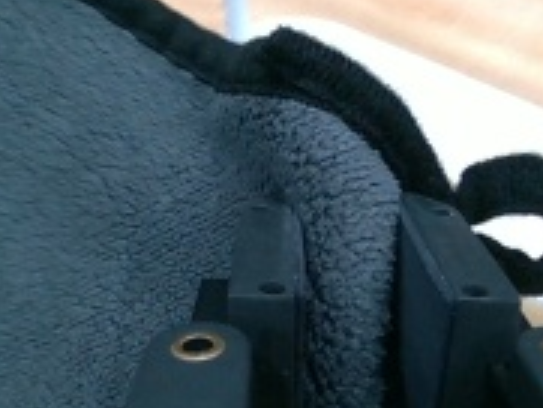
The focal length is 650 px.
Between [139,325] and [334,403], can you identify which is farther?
[139,325]

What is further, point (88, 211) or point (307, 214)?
point (88, 211)

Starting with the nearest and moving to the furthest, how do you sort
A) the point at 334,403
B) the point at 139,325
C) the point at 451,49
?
the point at 334,403, the point at 139,325, the point at 451,49

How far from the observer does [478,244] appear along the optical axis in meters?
0.084

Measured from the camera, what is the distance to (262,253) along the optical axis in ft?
0.277

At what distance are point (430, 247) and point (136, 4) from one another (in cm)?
7.8

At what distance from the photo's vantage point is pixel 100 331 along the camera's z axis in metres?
0.110

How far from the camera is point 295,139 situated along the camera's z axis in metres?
0.101

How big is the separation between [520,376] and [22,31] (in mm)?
114

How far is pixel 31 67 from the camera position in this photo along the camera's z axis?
0.430ft

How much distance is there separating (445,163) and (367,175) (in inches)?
5.33

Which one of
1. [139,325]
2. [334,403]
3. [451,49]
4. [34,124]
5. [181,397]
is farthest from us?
[451,49]

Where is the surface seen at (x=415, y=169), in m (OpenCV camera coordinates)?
(0.022, -0.005, 0.101)

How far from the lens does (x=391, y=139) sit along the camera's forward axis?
0.101m

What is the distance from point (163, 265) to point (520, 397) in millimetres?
62

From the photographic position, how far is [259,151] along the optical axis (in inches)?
4.13

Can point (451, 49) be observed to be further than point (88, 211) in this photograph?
Yes

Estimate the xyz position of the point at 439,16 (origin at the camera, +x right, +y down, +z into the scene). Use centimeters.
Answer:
(8.2, -9.1, 31.6)

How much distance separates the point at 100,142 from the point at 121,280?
2.7 cm

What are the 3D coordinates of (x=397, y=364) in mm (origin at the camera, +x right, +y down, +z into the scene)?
(17, 22, 87)

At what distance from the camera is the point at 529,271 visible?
0.101 metres

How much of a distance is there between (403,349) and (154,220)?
4.9cm

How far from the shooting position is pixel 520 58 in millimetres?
291
